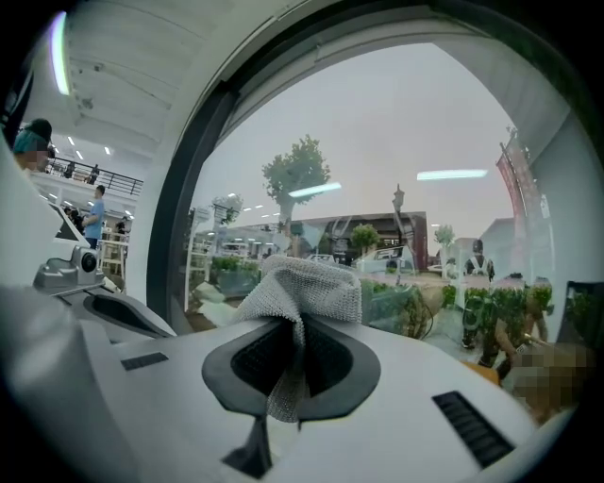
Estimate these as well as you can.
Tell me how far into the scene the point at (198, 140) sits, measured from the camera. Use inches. The depth is 28.4in.
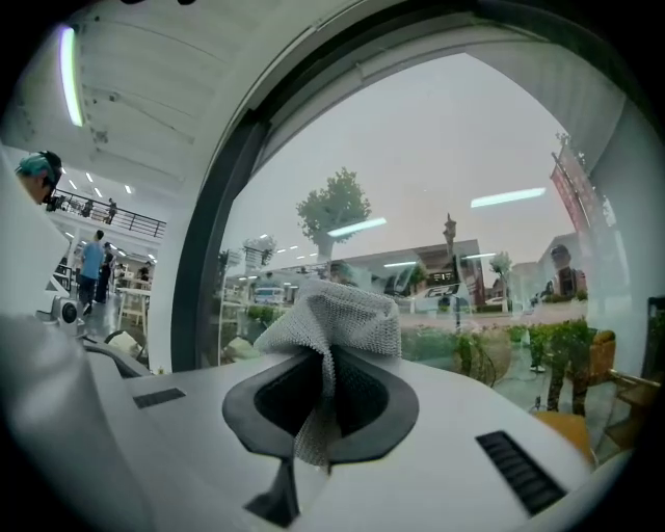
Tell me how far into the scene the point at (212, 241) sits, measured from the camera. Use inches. The depth is 26.7in.
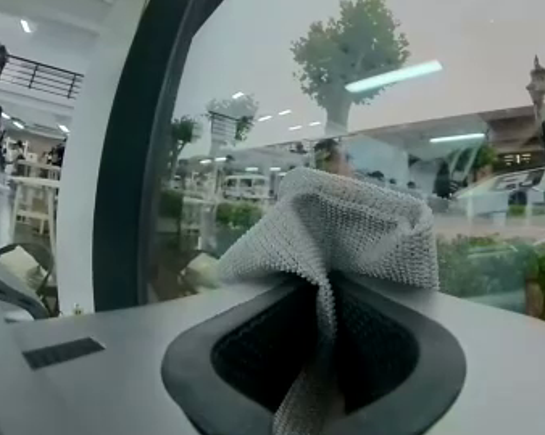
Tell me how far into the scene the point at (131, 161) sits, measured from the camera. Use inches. The depth is 24.2in.
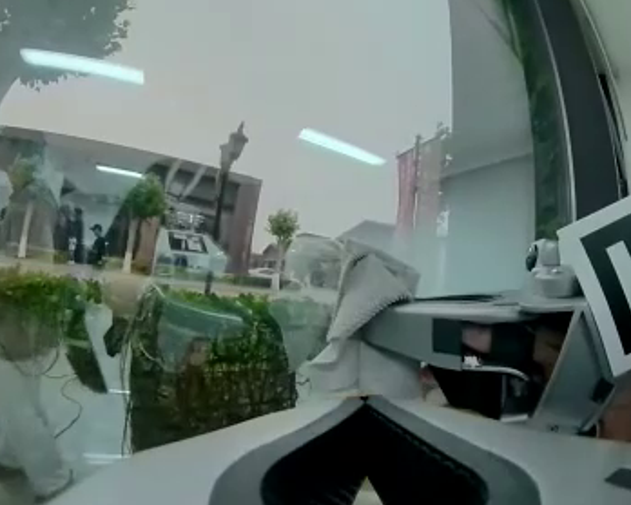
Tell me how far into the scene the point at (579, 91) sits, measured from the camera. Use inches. The depth is 20.8in.
